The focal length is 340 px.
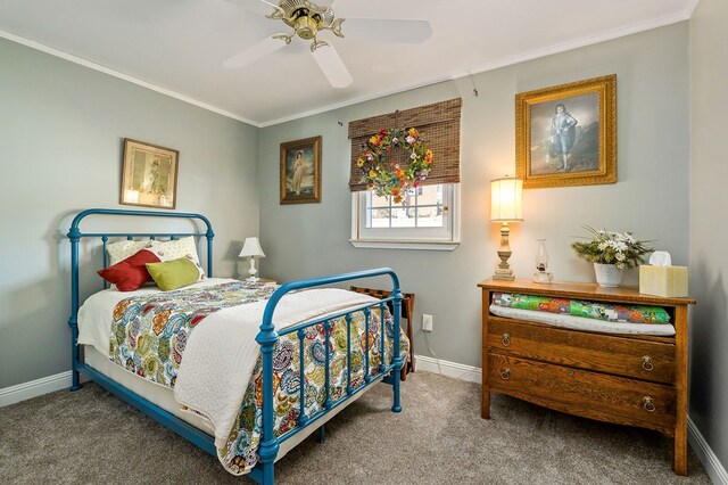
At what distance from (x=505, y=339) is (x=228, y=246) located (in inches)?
113

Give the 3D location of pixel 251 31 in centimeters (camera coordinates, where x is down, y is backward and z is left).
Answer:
(-137, -220, 73)

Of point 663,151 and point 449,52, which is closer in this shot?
point 663,151

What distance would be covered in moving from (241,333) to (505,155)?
85.0 inches

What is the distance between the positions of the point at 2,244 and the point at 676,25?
14.5ft

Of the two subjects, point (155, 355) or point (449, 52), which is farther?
point (449, 52)

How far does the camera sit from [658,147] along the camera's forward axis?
205 cm

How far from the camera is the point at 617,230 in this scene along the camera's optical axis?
216 centimetres

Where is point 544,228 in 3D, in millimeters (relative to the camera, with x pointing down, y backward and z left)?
(-100, -2375, -1266)

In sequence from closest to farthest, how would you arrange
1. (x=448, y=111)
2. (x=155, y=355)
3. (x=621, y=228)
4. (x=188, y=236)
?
1. (x=155, y=355)
2. (x=621, y=228)
3. (x=448, y=111)
4. (x=188, y=236)

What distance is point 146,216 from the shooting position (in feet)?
9.77

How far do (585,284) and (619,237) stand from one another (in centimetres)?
36

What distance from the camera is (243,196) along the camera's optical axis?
12.5 ft

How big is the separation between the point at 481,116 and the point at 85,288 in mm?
3329

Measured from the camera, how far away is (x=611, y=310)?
5.76 feet

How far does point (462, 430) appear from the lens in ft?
6.40

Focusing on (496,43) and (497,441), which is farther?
(496,43)

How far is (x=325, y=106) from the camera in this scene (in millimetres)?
3416

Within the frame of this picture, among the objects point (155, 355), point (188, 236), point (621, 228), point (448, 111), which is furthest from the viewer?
point (188, 236)

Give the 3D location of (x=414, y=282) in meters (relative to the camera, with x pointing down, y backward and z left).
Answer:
(0.35, -2.91, -0.44)

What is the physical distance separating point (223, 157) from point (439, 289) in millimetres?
2610

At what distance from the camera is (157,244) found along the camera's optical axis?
9.15ft

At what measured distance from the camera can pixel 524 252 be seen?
244 cm
